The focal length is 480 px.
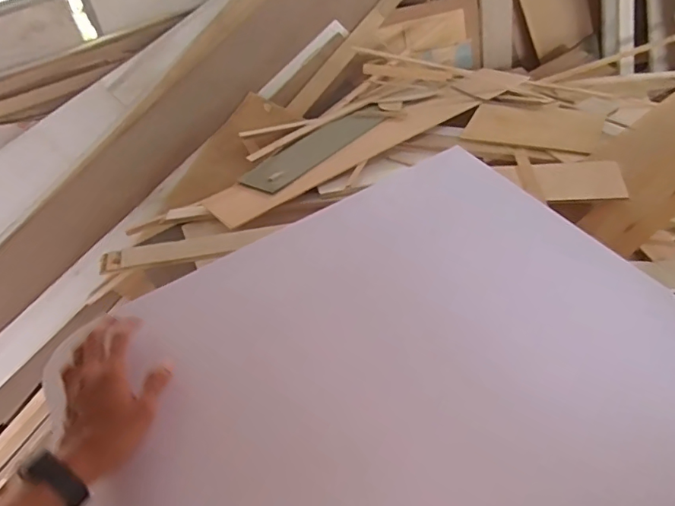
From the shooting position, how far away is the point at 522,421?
57.3 centimetres

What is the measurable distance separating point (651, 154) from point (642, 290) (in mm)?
739

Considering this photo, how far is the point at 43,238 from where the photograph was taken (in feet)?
4.674

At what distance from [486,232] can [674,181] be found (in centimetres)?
72.0

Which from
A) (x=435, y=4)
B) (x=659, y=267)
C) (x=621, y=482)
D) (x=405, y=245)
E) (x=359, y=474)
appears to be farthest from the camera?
(x=435, y=4)

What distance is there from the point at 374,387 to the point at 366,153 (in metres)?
0.862

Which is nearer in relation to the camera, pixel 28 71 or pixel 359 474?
pixel 359 474

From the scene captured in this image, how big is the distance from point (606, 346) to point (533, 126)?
953mm

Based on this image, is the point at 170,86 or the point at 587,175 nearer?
the point at 587,175

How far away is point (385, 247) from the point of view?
0.692m

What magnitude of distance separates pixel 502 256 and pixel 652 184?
2.158ft

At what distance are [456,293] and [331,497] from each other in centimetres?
30.4

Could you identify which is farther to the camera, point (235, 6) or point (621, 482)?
point (235, 6)

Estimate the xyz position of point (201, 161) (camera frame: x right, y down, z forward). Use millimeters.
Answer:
(-445, -300, 1588)

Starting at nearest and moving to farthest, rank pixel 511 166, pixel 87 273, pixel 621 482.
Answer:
pixel 621 482
pixel 511 166
pixel 87 273

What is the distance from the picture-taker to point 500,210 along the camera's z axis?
2.206 feet

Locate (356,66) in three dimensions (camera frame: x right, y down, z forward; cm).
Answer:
(7.1, -71.0, 184.3)

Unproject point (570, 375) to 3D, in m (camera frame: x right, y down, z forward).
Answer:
(0.274, 0.144, 0.569)

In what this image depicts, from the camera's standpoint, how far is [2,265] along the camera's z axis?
4.528 feet

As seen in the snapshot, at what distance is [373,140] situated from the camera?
1410 millimetres

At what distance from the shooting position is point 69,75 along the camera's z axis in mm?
1923

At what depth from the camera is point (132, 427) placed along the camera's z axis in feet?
1.472

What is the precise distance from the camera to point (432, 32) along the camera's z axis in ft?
6.496
